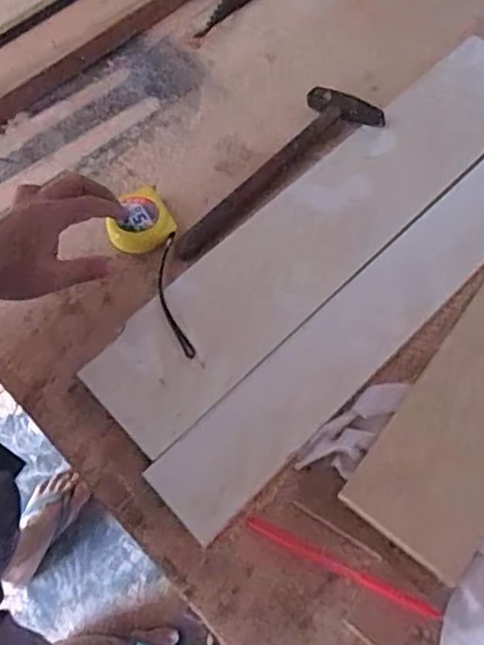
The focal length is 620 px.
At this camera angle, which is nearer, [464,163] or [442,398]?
[442,398]

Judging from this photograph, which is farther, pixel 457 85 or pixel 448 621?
pixel 457 85

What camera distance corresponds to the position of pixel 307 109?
0.737 m

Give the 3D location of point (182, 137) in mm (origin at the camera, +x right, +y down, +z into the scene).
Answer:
(-74, -226, 725)

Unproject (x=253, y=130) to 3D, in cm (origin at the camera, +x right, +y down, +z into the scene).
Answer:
(1.1, -23.4, 72.9)

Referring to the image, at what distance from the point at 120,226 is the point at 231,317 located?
5.83 inches

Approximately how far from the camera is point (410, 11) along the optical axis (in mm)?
909

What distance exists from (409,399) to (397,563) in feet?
0.440

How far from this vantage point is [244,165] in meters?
0.710

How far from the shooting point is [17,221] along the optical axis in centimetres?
52.3

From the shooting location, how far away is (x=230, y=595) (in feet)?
1.695

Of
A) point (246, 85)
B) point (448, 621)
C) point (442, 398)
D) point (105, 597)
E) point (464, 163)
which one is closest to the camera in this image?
point (448, 621)

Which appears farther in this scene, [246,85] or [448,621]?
[246,85]

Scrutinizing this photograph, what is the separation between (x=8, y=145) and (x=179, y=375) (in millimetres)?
387

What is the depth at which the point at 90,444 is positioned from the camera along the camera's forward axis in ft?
1.885

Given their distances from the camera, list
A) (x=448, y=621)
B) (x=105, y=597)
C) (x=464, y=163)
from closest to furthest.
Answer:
(x=448, y=621) < (x=464, y=163) < (x=105, y=597)

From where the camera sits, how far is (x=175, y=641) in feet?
3.956

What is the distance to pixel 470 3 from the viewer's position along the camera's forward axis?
89.8cm

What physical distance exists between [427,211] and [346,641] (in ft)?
1.334

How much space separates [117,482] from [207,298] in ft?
0.620

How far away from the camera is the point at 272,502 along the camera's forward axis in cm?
53.6

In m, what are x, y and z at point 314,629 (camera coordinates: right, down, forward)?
(0.050, 0.227, 0.508)

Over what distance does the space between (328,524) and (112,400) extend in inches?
8.29
